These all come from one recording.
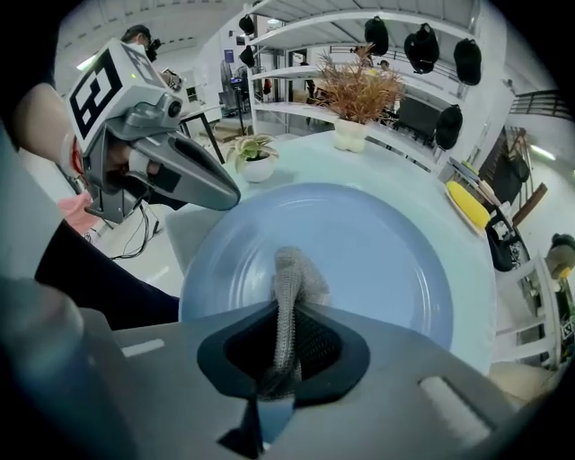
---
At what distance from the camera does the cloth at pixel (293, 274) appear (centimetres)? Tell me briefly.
It's roughly 11.0 cm from the lens.

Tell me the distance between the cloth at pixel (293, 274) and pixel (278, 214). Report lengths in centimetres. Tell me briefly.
They're about 8.0 cm apart.

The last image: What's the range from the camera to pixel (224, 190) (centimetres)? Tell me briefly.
It's 11.4 cm away.

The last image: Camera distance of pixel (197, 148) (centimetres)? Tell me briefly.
The camera is 11.3 cm from pixel (197, 148).

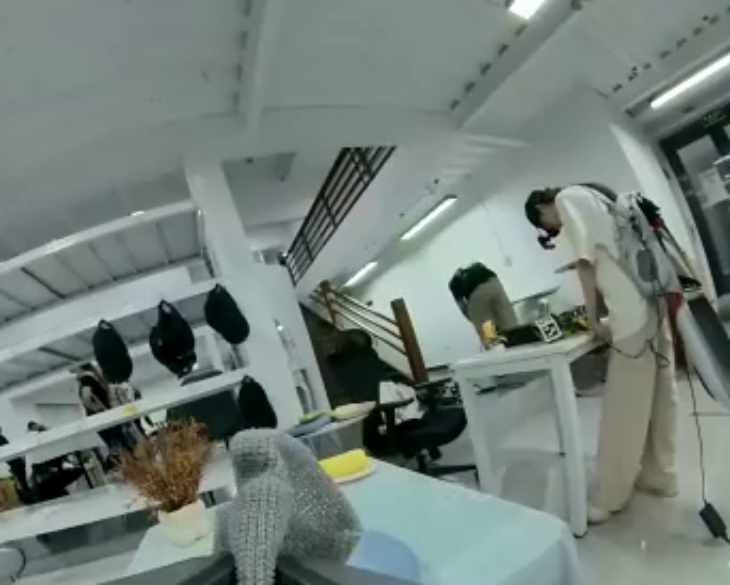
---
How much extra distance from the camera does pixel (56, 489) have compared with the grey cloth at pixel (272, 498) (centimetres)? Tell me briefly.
136.1 cm farther.

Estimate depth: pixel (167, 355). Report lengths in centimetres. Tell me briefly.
Roughly 111.2 cm from the viewpoint.

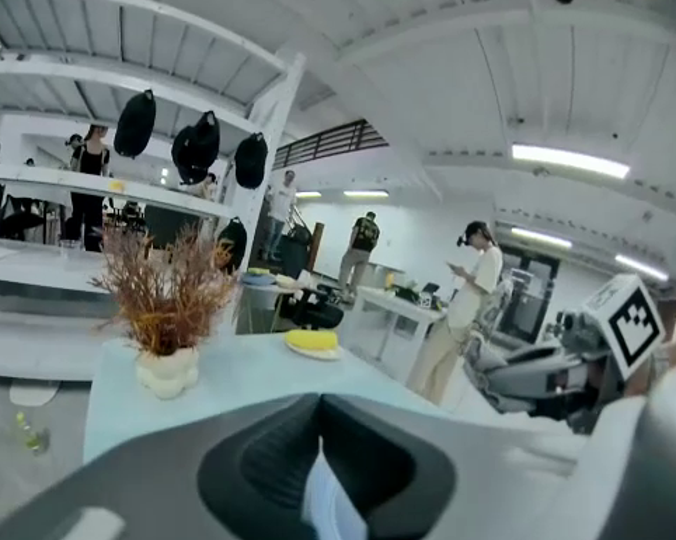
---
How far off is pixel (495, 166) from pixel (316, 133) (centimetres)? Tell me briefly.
Straight line: 429.0 cm.

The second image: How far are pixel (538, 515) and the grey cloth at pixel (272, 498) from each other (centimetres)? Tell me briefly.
Around 45.1 cm, point to point.

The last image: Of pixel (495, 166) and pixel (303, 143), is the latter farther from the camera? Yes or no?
yes

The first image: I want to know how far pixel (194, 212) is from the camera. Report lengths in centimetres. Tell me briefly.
18.3 cm or so.

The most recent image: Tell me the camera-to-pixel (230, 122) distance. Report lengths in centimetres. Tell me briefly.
The camera is 81.2 cm from pixel (230, 122).

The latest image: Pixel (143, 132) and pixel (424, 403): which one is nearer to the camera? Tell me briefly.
The closer one is pixel (424, 403).

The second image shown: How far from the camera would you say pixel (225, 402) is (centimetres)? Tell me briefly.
Looks like 180.3 cm.

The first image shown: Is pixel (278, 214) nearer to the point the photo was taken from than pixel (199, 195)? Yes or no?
no

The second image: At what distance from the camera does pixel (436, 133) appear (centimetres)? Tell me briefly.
Roughly 337.9 cm.

